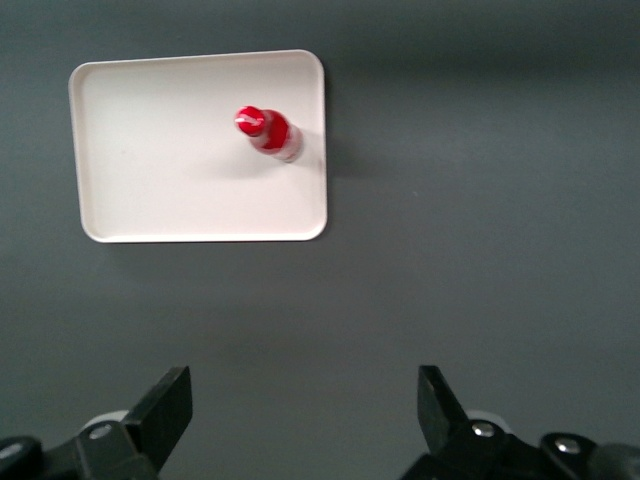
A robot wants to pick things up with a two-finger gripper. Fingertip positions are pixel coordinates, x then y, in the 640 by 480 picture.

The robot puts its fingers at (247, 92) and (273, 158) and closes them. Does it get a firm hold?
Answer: Yes

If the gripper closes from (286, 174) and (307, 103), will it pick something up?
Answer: No

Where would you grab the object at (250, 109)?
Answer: [[251, 150], [280, 108]]

